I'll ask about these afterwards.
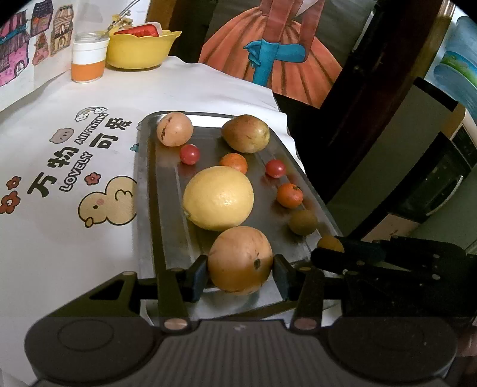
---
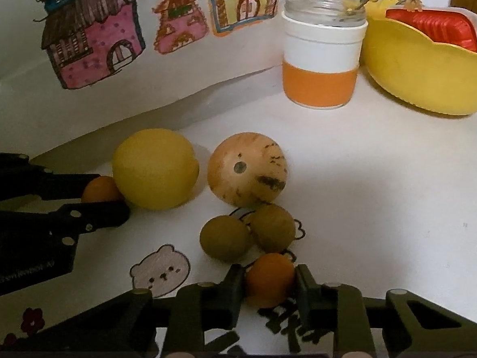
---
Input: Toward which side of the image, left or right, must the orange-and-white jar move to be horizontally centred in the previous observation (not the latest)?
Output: right
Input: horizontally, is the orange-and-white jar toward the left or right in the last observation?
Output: right
